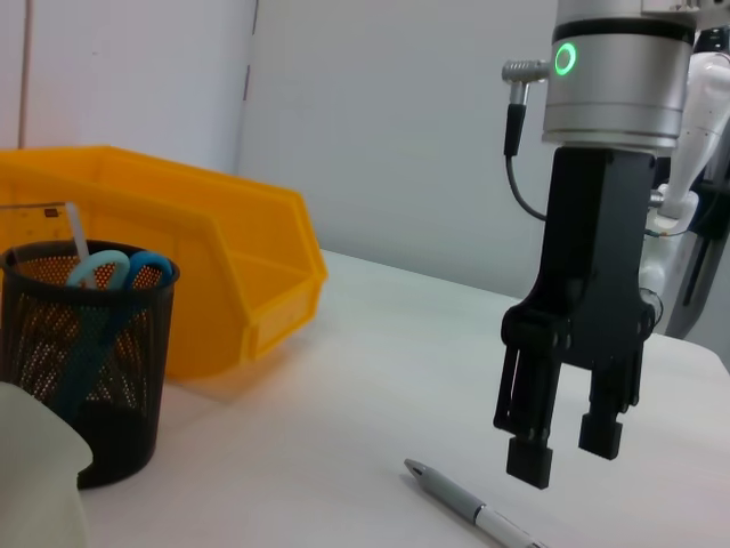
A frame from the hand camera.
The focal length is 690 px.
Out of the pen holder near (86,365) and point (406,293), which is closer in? The pen holder near (86,365).
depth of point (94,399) 33.8 centimetres.
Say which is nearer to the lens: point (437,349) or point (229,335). Point (229,335).
